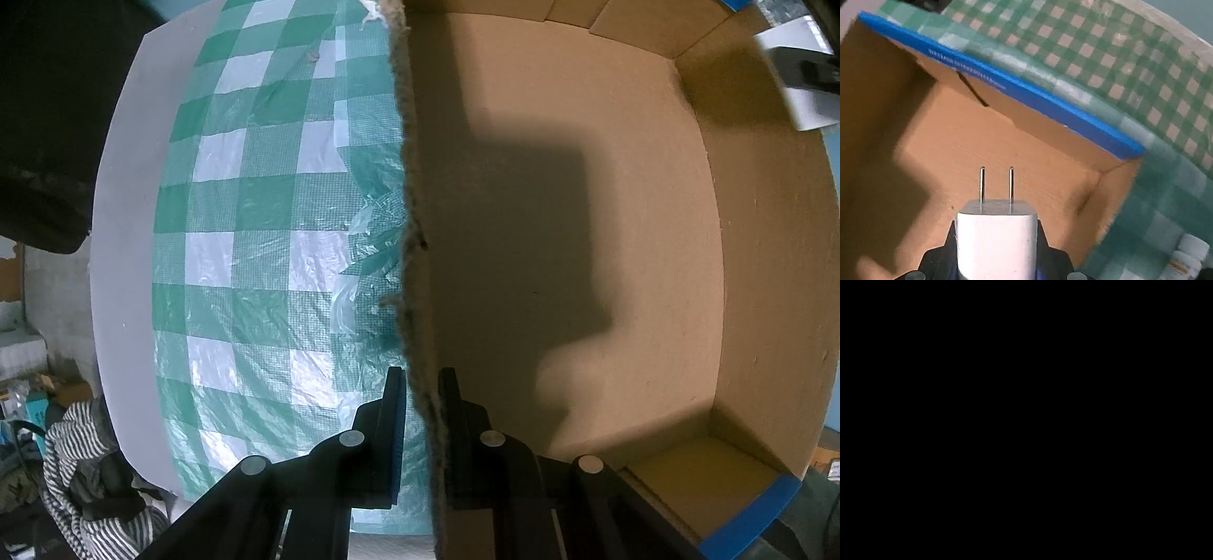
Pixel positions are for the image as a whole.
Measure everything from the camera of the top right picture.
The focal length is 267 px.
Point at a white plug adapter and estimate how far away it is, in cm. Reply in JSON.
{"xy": [995, 270], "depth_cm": 8.4}
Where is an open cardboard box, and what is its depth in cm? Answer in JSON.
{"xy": [903, 158], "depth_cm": 26.6}
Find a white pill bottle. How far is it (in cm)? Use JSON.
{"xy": [1185, 262], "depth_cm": 16.9}
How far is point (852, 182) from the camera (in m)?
0.271
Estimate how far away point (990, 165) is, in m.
0.246
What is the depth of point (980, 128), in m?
0.253
